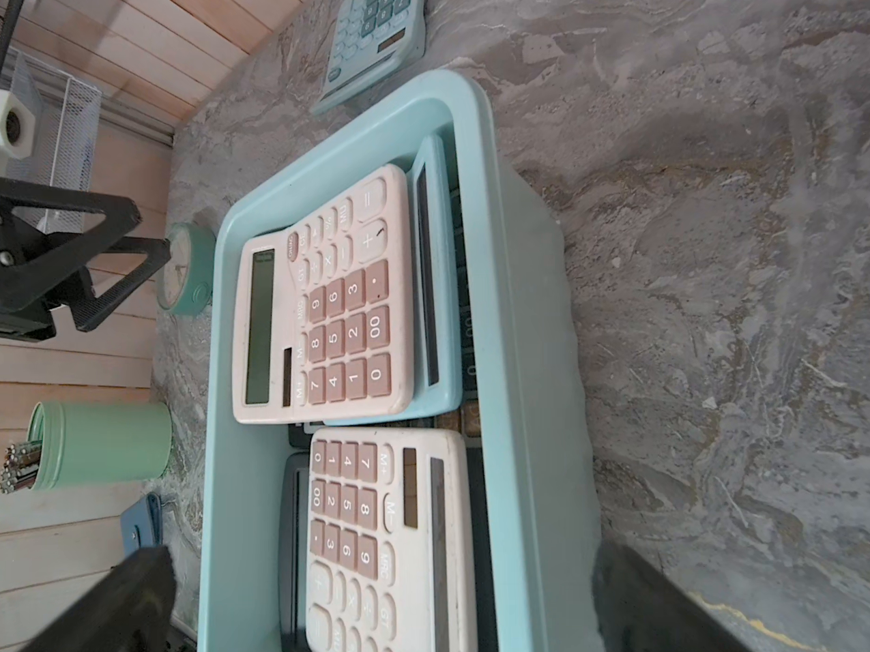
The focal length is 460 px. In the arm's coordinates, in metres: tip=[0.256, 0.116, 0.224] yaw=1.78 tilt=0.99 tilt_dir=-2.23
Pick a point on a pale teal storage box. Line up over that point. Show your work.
Pale teal storage box: at (533, 569)
Spot straight below the gripper: (669, 483)
Gap right in the picture ≈ -0.008 m
Gap up in the picture ≈ -0.016 m
Picture right, in the arm's axes = (cos(yaw), sin(yaw)) = (cos(1.78), sin(1.78)) = (-0.208, 0.978)
Picture up, in the arm's axes = (-sin(yaw), cos(yaw)) = (-0.978, -0.208)
Move = gap right × picture right + gap up × picture up = -0.008 × (-0.208, 0.978) + (-0.016) × (-0.978, -0.208) = (0.017, -0.004) m
Target = tip + move = (0.256, 0.116) + (0.017, -0.004) = (0.273, 0.112) m
Distance to move = √(0.017² + (-0.004)²) = 0.017 m
Lined up already (within 0.02 m)? 0.017 < 0.02, so yes
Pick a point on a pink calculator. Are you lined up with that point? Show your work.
Pink calculator: at (324, 288)
Spot straight below the gripper: (669, 483)
Gap right in the picture ≈ -0.134 m
Gap up in the picture ≈ 0.099 m
Picture right, in the arm's axes = (cos(yaw), sin(yaw)) = (cos(1.78), sin(1.78)) = (-0.208, 0.978)
Picture up, in the arm's axes = (-sin(yaw), cos(yaw)) = (-0.978, -0.208)
Move = gap right × picture right + gap up × picture up = -0.134 × (-0.208, 0.978) + 0.099 × (-0.978, -0.208) = (-0.069, -0.152) m
Target = tip + move = (0.256, 0.116) + (-0.069, -0.152) = (0.187, -0.036) m
Distance to move = √((-0.069)² + (-0.152)²) = 0.167 m
Lined up (within 0.02 m)? 0.167 ≥ 0.02, so no
